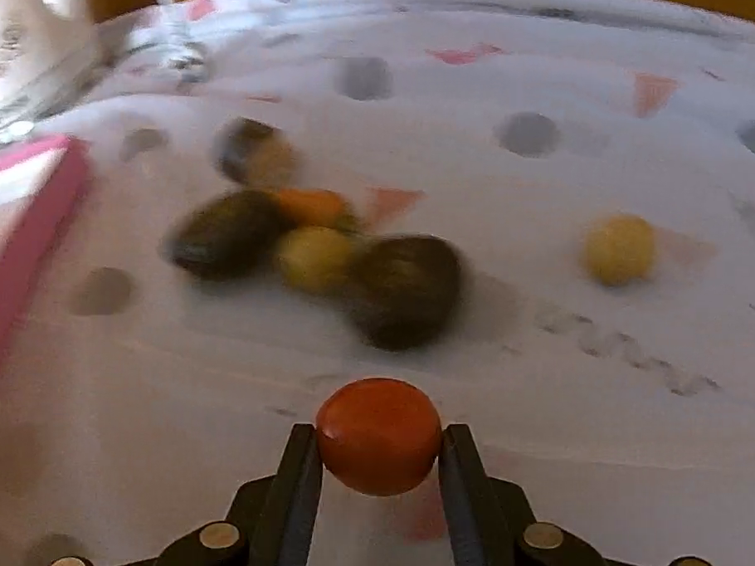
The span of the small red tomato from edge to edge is 3 cm.
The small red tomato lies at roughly 11 cm from the camera.
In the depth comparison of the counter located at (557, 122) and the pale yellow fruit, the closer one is the pale yellow fruit.
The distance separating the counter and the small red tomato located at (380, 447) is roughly 20 cm.
